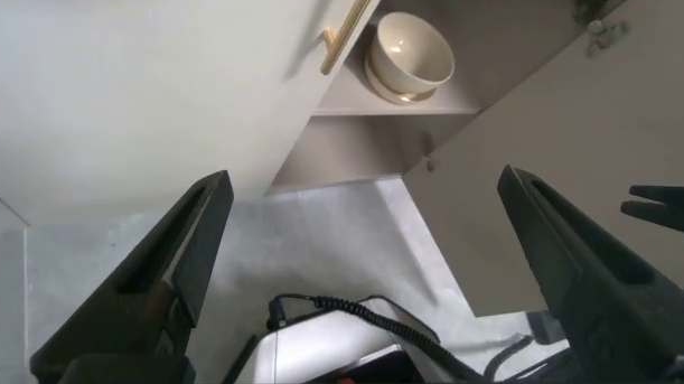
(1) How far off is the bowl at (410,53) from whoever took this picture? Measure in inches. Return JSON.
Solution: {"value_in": 25.7}
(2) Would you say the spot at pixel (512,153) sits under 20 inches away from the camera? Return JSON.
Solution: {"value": false}
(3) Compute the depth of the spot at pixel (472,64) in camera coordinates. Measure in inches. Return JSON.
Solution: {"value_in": 28.7}
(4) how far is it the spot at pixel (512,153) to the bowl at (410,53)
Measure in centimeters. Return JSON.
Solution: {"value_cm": 26.7}
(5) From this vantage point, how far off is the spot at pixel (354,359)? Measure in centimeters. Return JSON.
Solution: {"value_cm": 60.1}
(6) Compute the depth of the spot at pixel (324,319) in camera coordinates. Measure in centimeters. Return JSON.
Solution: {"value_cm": 60.0}
